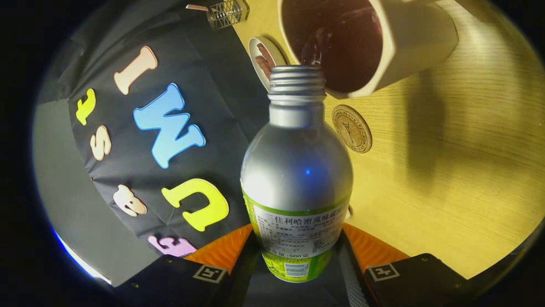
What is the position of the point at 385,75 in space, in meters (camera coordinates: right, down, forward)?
(0.050, -0.042, 0.064)

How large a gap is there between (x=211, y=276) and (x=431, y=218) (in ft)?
1.07

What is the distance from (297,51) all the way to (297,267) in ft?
0.59

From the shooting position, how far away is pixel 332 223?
90 millimetres

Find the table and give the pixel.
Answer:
(470, 168)

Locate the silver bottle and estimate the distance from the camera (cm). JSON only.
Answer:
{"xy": [297, 168], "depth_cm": 7.8}

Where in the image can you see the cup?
[370,29]

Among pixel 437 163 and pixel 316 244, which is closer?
pixel 316 244

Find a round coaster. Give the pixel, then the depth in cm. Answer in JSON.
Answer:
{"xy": [352, 128], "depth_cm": 29.6}

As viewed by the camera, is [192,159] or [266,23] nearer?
[266,23]

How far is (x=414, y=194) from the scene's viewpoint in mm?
225

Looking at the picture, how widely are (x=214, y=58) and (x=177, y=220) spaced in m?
0.92

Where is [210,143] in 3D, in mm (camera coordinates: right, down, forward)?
(-268, -47, 753)

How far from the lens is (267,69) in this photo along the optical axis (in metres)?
0.44

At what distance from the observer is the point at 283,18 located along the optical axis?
9.4 centimetres

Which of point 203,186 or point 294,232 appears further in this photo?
point 203,186

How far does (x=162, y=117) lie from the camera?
702 mm

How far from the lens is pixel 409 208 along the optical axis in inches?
10.05

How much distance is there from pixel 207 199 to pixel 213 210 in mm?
69

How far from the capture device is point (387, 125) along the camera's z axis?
212 mm

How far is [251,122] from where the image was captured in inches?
29.49
